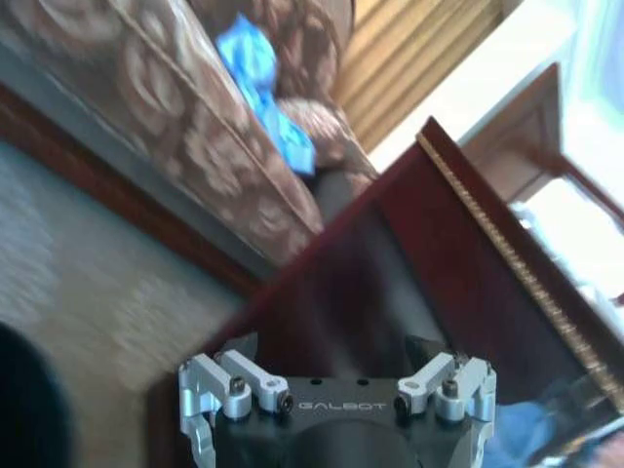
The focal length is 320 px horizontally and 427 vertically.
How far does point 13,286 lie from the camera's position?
0.629 m

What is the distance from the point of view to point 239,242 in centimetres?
99.6

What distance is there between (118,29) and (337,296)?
0.565 meters

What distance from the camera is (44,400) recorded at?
0.377 meters

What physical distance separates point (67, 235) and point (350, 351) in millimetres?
731

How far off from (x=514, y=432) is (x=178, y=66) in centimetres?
77.9

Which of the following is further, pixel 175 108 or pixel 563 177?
pixel 563 177

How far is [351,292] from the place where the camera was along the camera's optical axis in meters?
0.634

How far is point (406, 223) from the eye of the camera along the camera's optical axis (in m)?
0.629

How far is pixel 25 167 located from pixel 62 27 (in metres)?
0.376

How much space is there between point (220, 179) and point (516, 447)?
74.4 cm

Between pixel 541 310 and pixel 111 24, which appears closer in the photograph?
pixel 541 310

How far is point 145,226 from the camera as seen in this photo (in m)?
0.909

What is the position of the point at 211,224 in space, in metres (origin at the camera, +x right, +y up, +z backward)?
(-0.337, 0.030, -1.011)

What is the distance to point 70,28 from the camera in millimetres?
553

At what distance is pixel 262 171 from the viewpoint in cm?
91.5

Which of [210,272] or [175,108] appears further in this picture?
[210,272]

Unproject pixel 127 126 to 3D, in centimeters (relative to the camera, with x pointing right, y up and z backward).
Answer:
(-40.1, 17.6, -66.8)

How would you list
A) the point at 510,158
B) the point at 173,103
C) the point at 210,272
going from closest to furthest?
the point at 173,103
the point at 210,272
the point at 510,158

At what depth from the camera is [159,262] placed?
1.044 metres

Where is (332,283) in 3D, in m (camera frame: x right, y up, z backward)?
(0.033, -0.071, -0.656)

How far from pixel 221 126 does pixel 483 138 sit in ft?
6.947

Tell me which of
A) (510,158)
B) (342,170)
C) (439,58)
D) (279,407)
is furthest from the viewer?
(439,58)
